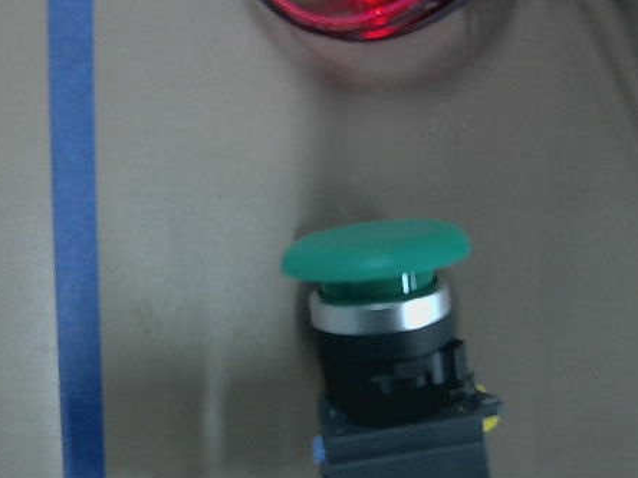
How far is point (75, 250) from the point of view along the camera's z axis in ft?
0.503

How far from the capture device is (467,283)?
16.1 centimetres

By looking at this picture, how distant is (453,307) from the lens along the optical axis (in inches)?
6.36

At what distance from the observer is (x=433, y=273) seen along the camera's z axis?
0.134 m

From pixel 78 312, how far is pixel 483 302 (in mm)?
97

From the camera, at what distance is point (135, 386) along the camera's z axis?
15.7 centimetres

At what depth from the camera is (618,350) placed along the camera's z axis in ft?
0.543

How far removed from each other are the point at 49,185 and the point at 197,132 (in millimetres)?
36

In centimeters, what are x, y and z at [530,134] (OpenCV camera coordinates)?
(5.0, -2.4, 16.0)

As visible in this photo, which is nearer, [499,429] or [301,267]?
[301,267]

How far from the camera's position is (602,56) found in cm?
16.0

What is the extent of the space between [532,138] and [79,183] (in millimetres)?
106

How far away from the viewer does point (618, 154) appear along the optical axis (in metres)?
0.162

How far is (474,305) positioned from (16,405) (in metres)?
0.113

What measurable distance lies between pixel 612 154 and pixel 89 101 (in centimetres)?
12.2

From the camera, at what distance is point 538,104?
16.0cm

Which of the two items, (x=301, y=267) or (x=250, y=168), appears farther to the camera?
(x=250, y=168)

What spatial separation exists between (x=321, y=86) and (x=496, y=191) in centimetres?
4.8

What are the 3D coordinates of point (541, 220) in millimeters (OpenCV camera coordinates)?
(53, -4, 162)

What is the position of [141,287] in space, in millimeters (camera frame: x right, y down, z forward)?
(-42, 12, 155)
